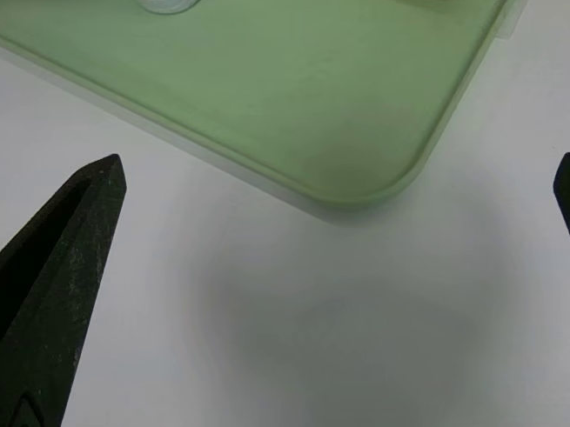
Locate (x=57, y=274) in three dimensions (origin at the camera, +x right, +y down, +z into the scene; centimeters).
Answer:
(-3.5, 0.9, 8.8)

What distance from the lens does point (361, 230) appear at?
0.759 feet

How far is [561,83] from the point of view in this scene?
236mm

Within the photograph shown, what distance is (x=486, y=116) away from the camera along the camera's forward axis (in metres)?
0.238

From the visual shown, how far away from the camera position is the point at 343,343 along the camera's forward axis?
21.8 cm

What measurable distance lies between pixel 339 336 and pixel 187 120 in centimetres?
12.1

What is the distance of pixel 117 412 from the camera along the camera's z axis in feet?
0.740

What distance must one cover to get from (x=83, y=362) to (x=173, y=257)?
0.056 metres

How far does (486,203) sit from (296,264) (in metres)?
0.080

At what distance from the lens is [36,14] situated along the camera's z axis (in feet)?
0.997

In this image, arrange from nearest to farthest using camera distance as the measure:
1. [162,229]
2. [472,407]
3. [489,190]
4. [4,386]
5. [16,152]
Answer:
[4,386]
[472,407]
[489,190]
[162,229]
[16,152]

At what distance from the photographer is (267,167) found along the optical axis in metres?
0.247

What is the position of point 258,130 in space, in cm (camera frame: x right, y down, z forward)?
(-1.2, -3.8, 25.3)

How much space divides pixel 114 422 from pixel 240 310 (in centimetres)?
6.6

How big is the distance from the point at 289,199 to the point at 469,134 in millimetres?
81

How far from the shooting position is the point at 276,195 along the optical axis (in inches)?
9.59

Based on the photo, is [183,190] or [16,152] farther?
[16,152]

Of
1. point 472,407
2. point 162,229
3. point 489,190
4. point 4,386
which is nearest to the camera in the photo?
point 4,386

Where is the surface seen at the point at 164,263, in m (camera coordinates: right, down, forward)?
(-0.051, 0.021, 0.243)

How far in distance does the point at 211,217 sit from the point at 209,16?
0.351 feet

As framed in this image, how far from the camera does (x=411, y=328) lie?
21.5 cm

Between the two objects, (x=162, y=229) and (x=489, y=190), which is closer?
(x=489, y=190)

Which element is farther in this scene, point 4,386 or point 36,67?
point 36,67
